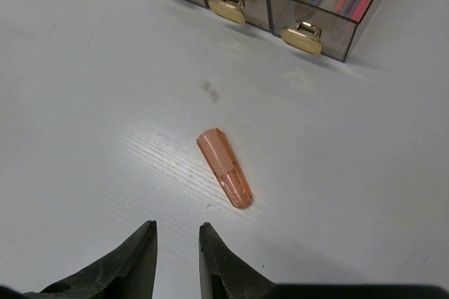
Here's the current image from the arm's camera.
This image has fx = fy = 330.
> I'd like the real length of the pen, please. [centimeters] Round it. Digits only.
9
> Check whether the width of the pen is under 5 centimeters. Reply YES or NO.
YES
